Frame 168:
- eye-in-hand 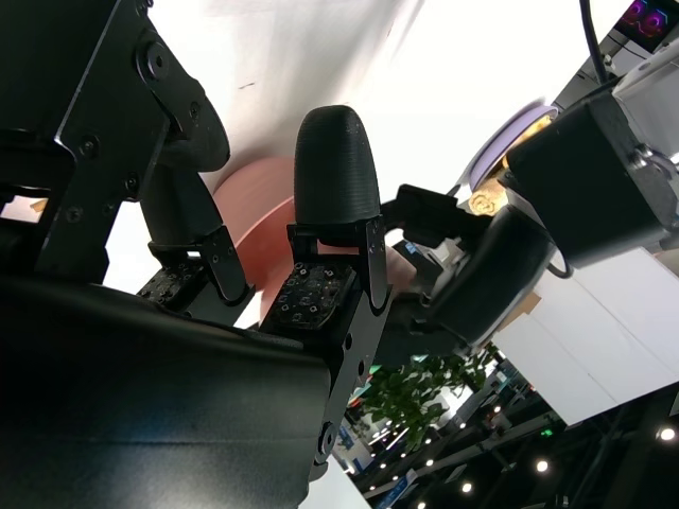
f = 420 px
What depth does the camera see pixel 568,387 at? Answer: 8 feet
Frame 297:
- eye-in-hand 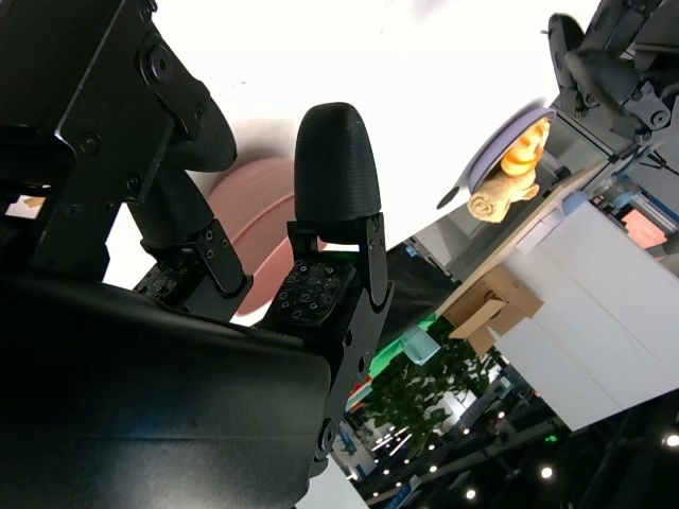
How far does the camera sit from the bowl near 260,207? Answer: 1 foot
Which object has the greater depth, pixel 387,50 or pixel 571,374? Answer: pixel 571,374
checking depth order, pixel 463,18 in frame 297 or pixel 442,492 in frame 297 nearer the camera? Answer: pixel 463,18 in frame 297
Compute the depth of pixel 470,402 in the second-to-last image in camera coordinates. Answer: 14 feet
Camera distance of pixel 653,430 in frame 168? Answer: 10 feet
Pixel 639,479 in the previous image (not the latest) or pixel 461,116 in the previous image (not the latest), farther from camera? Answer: pixel 639,479 in the previous image (not the latest)
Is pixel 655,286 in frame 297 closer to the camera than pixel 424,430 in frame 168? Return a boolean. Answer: true
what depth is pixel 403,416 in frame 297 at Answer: 13 feet
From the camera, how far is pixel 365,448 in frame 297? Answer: 14 feet
